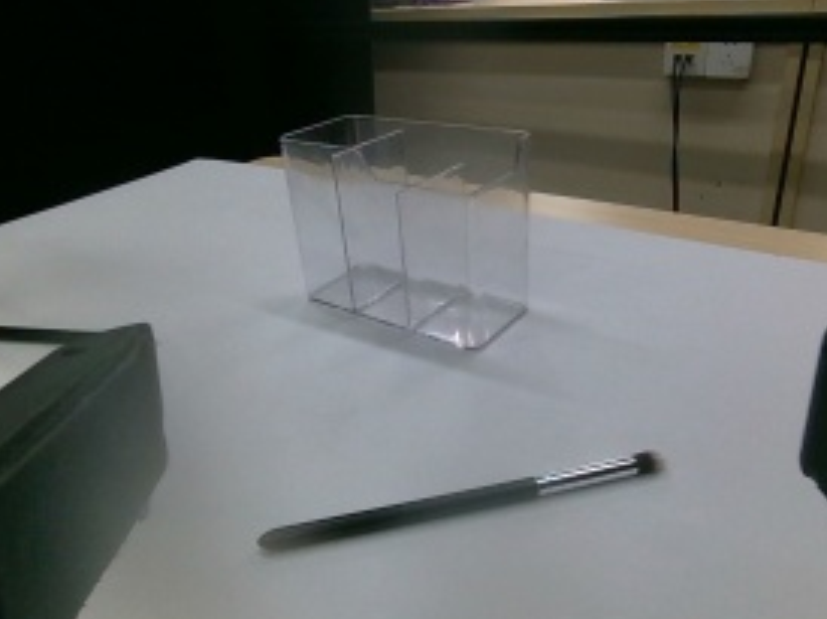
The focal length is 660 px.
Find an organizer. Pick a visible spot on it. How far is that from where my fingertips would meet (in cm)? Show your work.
Where the fingertips would meet: pixel (473, 338), depth ≈ 11.2 cm
Organizer: pixel (405, 188), depth ≈ 31.7 cm
Forward = object depth - fingertip depth = 31.7 - 11.2 = 20.5 cm
Right of the fingertips ≈ -1.6 cm
Down from the fingertips ≈ -6.0 cm
Straight-line distance = √(forward² + right² + down²) = √(20.5² + (-1.6)² + (-6.0)²) = 21.4 cm
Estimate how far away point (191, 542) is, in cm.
23.8
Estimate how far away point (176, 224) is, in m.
0.546
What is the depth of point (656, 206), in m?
1.534
